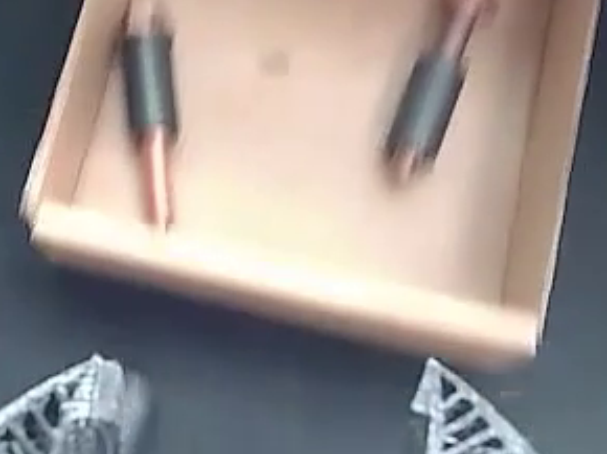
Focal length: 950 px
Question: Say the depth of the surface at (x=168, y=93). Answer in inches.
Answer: I'd say 13.0 inches.

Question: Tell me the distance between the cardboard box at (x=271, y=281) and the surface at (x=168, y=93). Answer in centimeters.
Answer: Around 8.6 centimeters, point to point.

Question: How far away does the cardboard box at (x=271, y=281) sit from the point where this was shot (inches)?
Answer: Somewhere near 11.3 inches.

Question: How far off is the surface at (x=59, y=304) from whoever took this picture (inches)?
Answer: I'd estimate 12.4 inches.

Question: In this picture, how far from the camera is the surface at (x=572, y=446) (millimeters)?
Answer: It's 328 millimeters away.

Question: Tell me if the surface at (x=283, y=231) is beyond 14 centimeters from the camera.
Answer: Yes.

